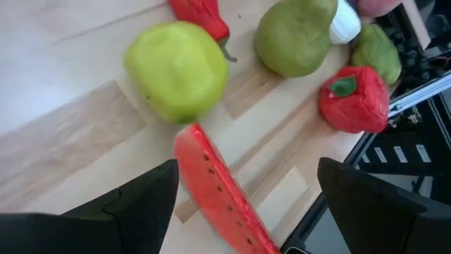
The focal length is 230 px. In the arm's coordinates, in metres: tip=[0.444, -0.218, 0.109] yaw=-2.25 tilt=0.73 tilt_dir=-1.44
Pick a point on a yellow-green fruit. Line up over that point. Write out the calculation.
Yellow-green fruit: at (174, 61)
Going straight down, the gripper lands at: (202, 167)
Gap right in the picture ≈ -0.024 m
Gap up in the picture ≈ 0.068 m
Picture right, in the arm's axes = (cos(yaw), sin(yaw)) = (cos(-2.25), sin(-2.25)) = (-0.628, -0.778)
Picture up, in the arm's axes = (-sin(yaw), cos(yaw)) = (0.778, -0.628)
Move = gap right × picture right + gap up × picture up = -0.024 × (-0.628, -0.778) + 0.068 × (0.778, -0.628) = (0.068, -0.024) m
Target = tip + move = (0.444, -0.218) + (0.068, -0.024) = (0.512, -0.242) m
Length of the move = √(0.068² + (-0.024)²) = 0.072 m
Lined up already (within 0.02 m)? 0.072 ≥ 0.02, so no
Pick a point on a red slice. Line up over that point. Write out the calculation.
Red slice: at (218, 196)
Going straight down, the gripper lands at: (202, 167)
Gap right in the picture ≈ 0.017 m
Gap up in the picture ≈ -0.021 m
Picture right, in the arm's axes = (cos(yaw), sin(yaw)) = (cos(-2.25), sin(-2.25)) = (-0.628, -0.778)
Picture up, in the arm's axes = (-sin(yaw), cos(yaw)) = (0.778, -0.628)
Move = gap right × picture right + gap up × picture up = 0.017 × (-0.628, -0.778) + (-0.021) × (0.778, -0.628) = (-0.027, 0.000) m
Target = tip + move = (0.444, -0.218) + (-0.027, 0.000) = (0.417, -0.218) m
Length of the move = √((-0.027)² + 0.000²) = 0.027 m
Lined up already (within 0.02 m)? 0.027 ≥ 0.02, so no
